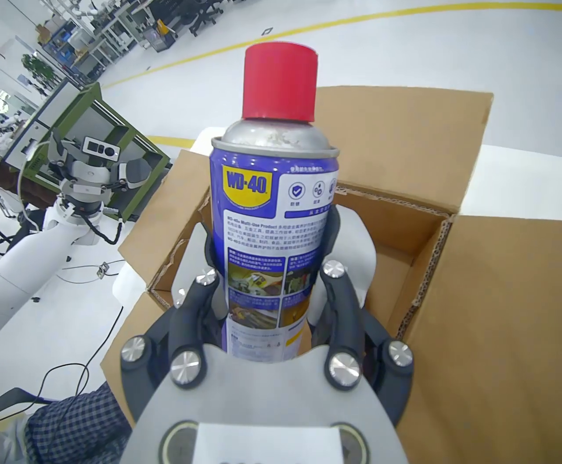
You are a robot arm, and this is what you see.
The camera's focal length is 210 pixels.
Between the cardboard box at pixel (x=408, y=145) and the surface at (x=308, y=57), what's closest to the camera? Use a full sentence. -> Comparing the cardboard box at pixel (x=408, y=145) and the surface at (x=308, y=57), the smaller distance from the camera belongs to the surface at (x=308, y=57).
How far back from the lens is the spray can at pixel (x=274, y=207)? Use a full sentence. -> Seen from the camera, the spray can at pixel (x=274, y=207) lies at a depth of 8 cm.
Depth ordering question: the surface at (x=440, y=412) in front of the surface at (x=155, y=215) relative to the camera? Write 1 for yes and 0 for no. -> 1
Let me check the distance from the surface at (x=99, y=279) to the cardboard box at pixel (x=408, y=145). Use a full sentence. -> A string stretched from the surface at (x=99, y=279) to the cardboard box at pixel (x=408, y=145) would measure 204 cm.
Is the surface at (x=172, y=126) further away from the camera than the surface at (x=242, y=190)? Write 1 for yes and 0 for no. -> 1
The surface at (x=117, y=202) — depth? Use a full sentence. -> From the lens, the surface at (x=117, y=202) is about 152 cm away.
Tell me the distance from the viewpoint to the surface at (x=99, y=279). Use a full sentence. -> The surface at (x=99, y=279) has a depth from the camera of 153 cm.
